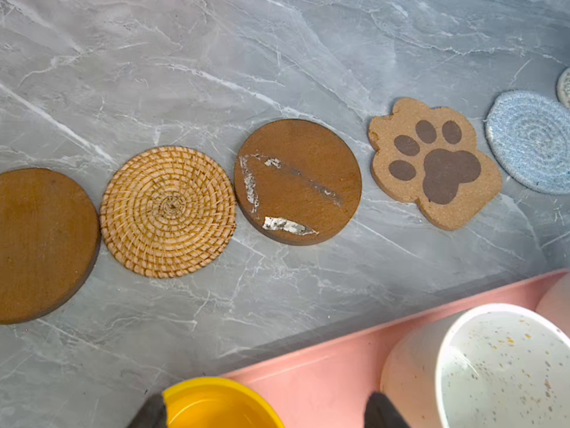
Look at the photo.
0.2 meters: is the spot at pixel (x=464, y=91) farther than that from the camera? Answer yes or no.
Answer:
yes
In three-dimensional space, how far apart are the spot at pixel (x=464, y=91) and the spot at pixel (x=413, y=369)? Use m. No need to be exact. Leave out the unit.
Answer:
0.29
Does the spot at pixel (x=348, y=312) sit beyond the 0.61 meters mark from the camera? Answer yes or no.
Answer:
no
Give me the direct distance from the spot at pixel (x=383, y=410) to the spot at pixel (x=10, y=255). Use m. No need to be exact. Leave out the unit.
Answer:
0.29
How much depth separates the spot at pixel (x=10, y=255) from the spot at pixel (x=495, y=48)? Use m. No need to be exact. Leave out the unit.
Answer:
0.17
